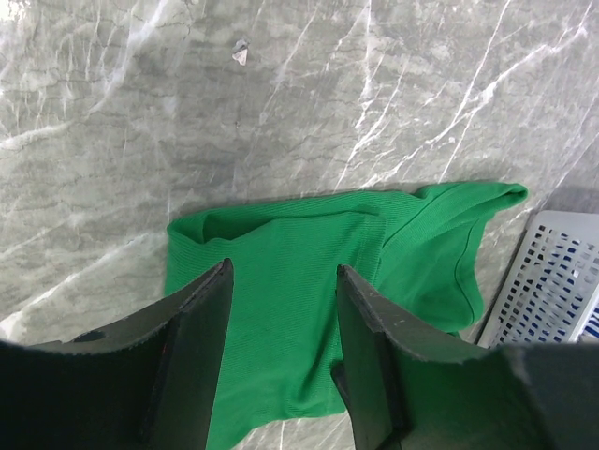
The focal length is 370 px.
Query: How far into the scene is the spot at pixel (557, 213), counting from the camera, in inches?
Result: 16.7in
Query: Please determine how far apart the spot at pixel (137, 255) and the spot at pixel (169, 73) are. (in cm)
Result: 10.1cm
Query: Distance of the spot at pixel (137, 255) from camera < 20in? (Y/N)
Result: Y
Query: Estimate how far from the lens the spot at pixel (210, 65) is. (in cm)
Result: 19.1cm
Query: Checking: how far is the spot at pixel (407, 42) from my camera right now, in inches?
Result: 9.9in
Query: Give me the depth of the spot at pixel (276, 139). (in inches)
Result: 9.0in
